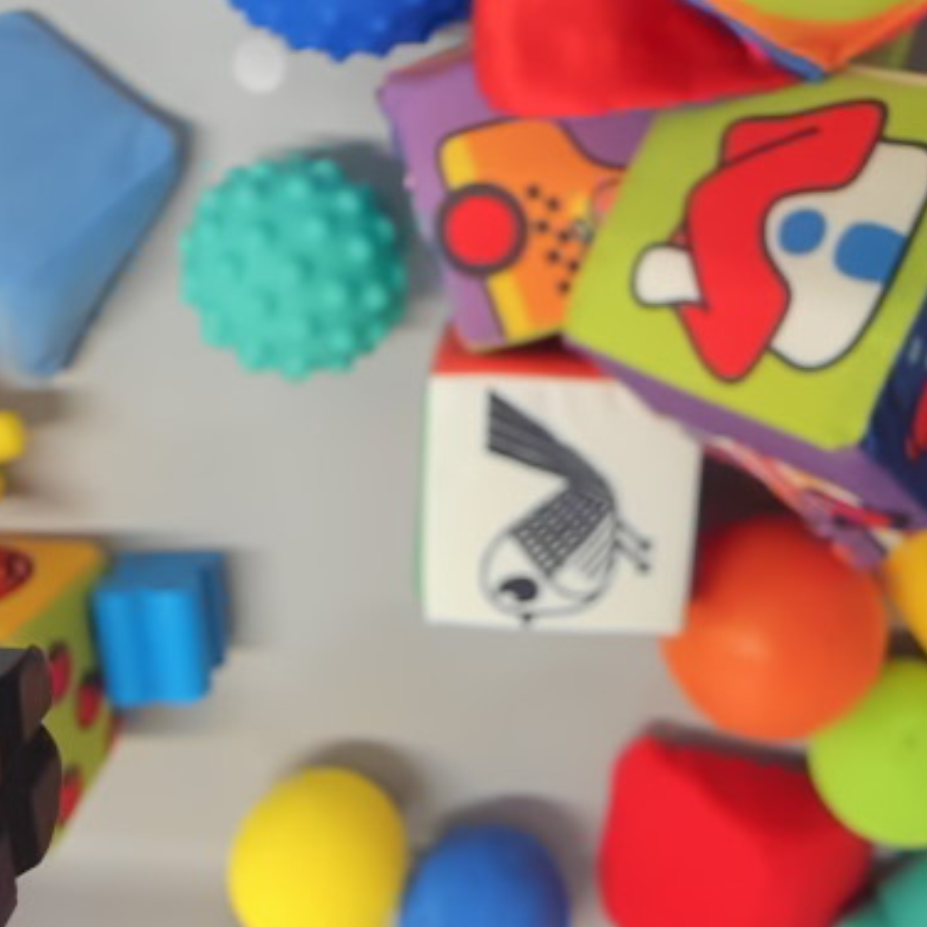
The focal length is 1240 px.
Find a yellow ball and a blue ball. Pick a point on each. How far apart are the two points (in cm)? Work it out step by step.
Yellow ball: at (319, 859), depth: about 41.4 cm
Blue ball: at (489, 886), depth: about 43.2 cm
Offset across the image: about 5.8 cm
Depth offset = 43.2 - 41.4 = 1.8 cm
Total distance = sqrt(offset across the image^2 + depth offset^2) = sqrt(5.8^2 + 1.8^2) = 6.1 cm
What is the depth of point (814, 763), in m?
0.430
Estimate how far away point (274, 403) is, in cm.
43.0
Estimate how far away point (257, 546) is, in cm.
44.4
